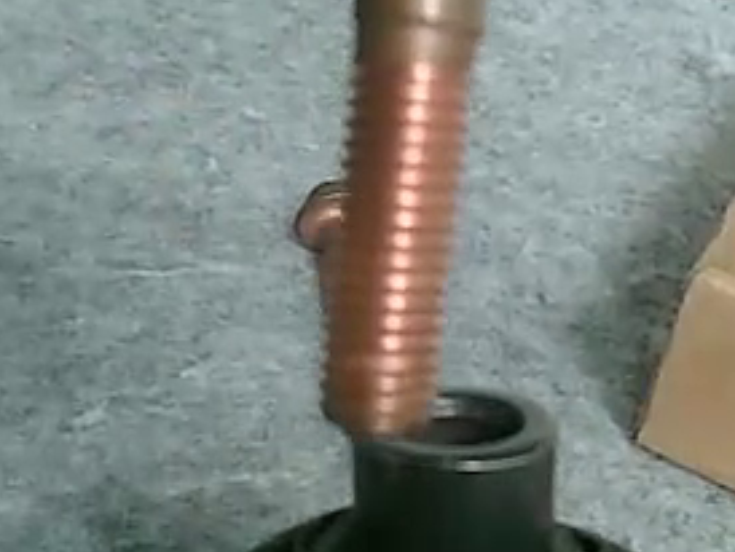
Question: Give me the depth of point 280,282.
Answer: 293 millimeters

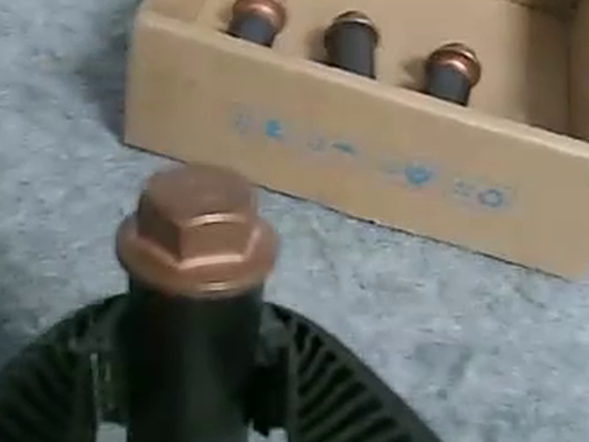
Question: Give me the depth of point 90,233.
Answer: 232 millimeters

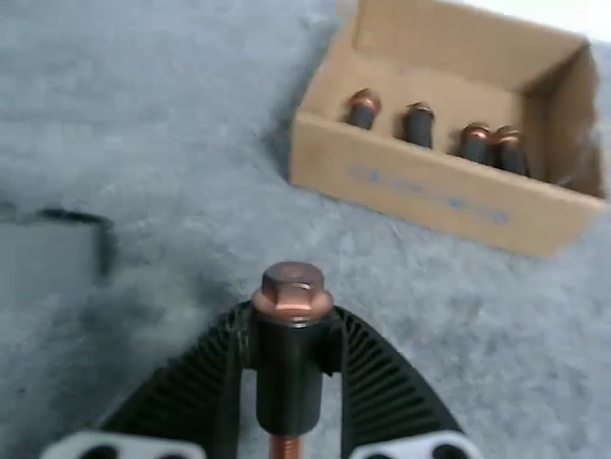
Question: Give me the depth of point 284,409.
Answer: 113 millimeters

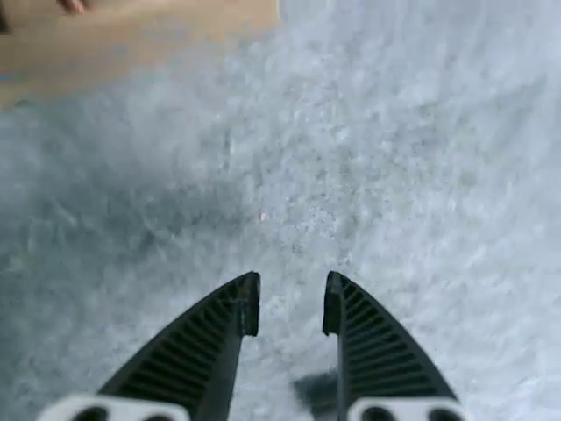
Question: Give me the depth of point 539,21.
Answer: 177 millimeters

